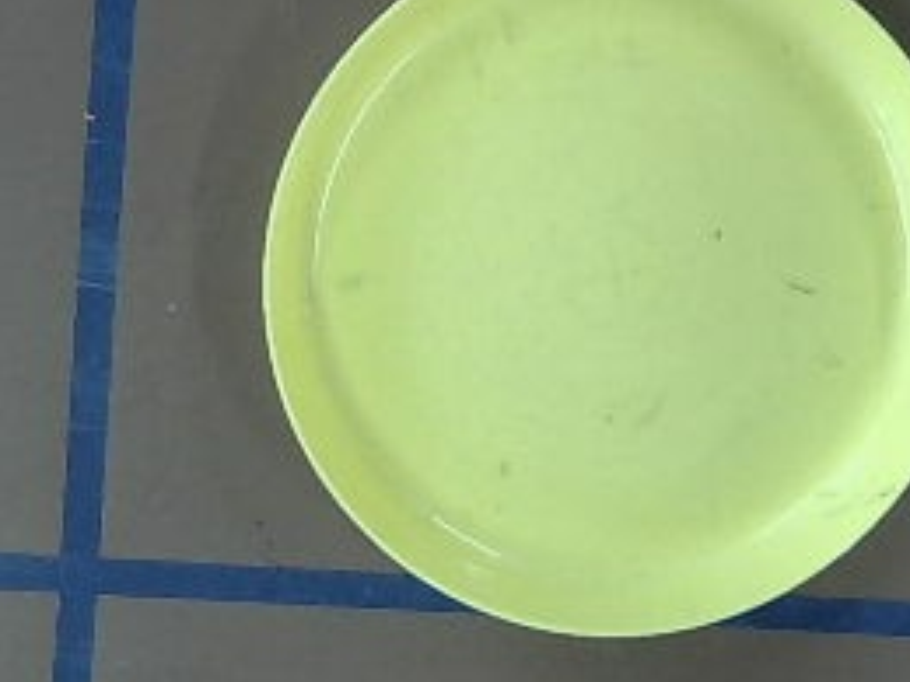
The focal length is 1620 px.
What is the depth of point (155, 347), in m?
0.42
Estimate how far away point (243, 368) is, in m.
0.42
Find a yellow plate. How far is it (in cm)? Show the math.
Pixel: (624, 250)
Edges: (366, 530), (873, 23)
Span in the image = sqrt((873 - 366)**2 + (530 - 23)**2) = 717 px
True span ~ 18.5 cm
Distance from the camera = focal length * true span / span in the image = 1620 * 18.5 / 717 = 41.8 cm
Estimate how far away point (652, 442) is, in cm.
43.4
